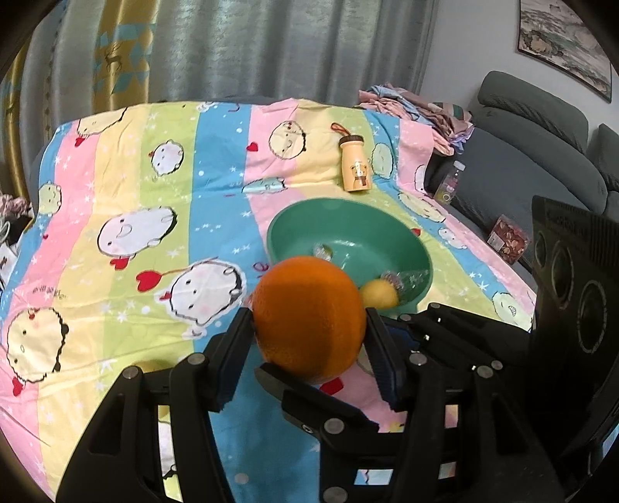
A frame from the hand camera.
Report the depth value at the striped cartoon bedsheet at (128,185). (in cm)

The estimated depth of the striped cartoon bedsheet at (128,185) from the camera is 39 centimetres.

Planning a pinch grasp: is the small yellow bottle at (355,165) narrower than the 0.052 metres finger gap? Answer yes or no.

No.

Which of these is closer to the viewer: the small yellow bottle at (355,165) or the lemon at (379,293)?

Of the small yellow bottle at (355,165) and the lemon at (379,293), the camera is closer to the lemon.

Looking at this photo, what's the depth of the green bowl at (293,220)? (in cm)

The green bowl at (293,220) sits 33 centimetres from the camera.

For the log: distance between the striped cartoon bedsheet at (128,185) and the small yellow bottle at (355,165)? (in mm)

Measured point to point, the striped cartoon bedsheet at (128,185) and the small yellow bottle at (355,165) are 526 millimetres apart.

